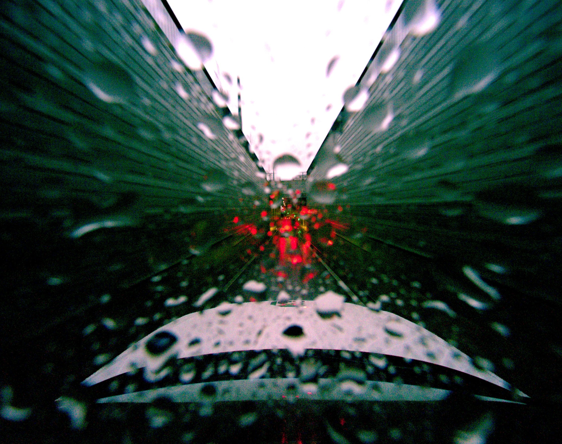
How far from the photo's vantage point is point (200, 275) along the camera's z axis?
5.35 m

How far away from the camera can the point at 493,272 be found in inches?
106

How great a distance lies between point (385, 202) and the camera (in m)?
5.53

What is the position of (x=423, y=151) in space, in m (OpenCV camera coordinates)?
(2.57, -1.27, 3.89)

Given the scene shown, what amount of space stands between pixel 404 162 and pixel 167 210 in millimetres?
4980

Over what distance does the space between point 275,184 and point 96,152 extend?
83.1 ft

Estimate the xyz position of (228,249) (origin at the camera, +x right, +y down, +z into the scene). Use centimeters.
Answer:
(-213, 109, 799)

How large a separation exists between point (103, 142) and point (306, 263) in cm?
654

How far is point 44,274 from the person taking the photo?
1.94 m

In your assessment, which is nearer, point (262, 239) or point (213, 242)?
point (213, 242)

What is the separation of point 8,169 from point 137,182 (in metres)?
1.52

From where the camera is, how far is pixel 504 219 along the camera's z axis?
8.20 feet

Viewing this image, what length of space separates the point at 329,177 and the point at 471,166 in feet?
31.4

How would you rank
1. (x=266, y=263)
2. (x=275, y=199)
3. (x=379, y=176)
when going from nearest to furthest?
(x=379, y=176)
(x=266, y=263)
(x=275, y=199)

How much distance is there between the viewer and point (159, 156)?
3.80 meters

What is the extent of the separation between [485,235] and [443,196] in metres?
0.94

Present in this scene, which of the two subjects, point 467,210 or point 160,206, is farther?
point 160,206

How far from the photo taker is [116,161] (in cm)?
281

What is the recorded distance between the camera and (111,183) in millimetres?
2726

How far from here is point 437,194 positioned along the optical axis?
3629 millimetres

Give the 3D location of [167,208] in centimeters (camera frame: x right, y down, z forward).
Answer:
(-224, -24, 399)

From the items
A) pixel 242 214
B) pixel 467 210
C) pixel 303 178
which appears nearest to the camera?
pixel 467 210

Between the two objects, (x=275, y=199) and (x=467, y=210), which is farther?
(x=275, y=199)
